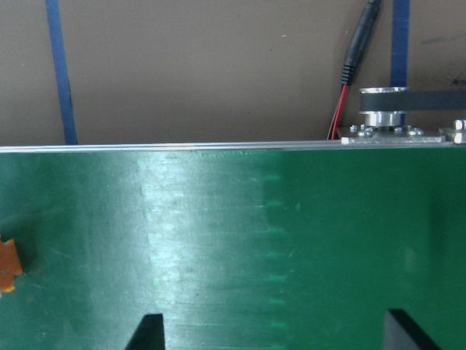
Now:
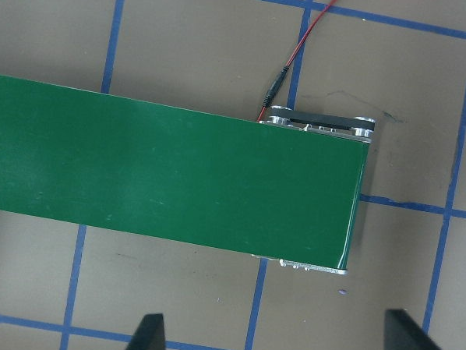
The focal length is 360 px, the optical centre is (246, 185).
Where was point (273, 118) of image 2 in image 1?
[371, 115]
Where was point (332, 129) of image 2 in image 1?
out of view
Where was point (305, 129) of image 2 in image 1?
[458, 139]
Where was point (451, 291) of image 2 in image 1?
out of view
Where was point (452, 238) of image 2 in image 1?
out of view
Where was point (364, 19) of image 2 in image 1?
out of view
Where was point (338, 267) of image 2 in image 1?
out of view
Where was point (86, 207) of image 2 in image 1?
[69, 340]
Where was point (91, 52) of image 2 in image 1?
[31, 62]
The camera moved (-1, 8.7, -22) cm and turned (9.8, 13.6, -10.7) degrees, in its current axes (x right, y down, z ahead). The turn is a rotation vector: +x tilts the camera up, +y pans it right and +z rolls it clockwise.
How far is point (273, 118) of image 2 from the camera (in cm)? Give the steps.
Same point in image 1: (371, 115)
Lens distortion: small
With the camera's turn undone = (371, 115) rotated by (-9.8, -13.6, 10.7) degrees = (285, 194)
Parallax in y = 194 - 118 = 76 px
Pixels from centre = 194 - 185 = 9 px
Depth = (focal length × move down - pixels from centre × move ahead) / parallax = (360 × 8.7 - 9 × (-22)) / 76 = (3132 - (-198)) / 76 = 3330 / 76 = 43.8 cm
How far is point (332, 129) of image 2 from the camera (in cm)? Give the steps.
Same point in image 1: out of view, so can't triangulate
Estimated depth ≈ 42.1 cm
